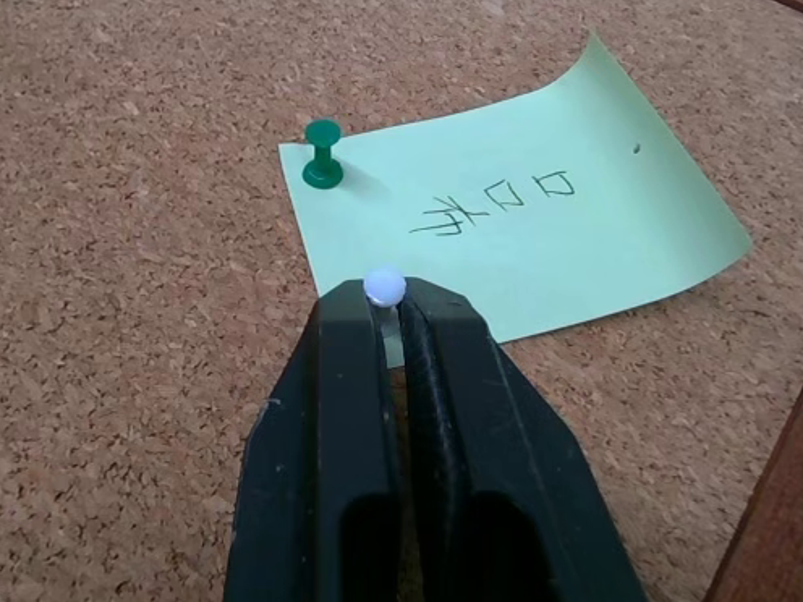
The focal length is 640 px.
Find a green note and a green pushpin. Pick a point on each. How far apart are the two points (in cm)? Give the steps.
Green note: pixel (523, 220), depth ~ 11.7 cm
Green pushpin: pixel (324, 156), depth ~ 11.5 cm
Difference across the image ~ 3.8 cm
Depth difference = 11.7 - 11.5 = 0.2 cm
Total distance = sqrt(difference across the image**2 + depth difference**2) = sqrt(3.8**2 + 0.2**2) = 3.8 cm
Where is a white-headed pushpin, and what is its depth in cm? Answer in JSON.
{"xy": [382, 285], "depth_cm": 9.4}
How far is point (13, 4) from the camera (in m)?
0.15
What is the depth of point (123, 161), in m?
0.12
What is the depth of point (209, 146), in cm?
12.5
